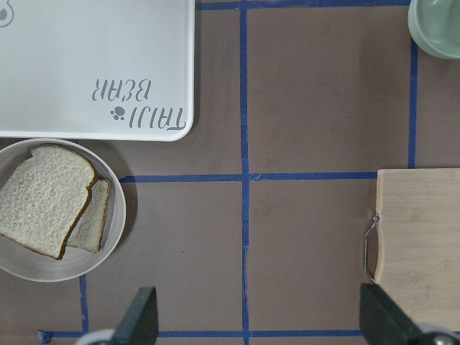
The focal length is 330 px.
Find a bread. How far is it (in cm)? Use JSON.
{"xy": [45, 197], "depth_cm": 46.5}
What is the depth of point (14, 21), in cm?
46.2
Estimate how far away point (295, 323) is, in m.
0.501
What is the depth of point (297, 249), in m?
0.490
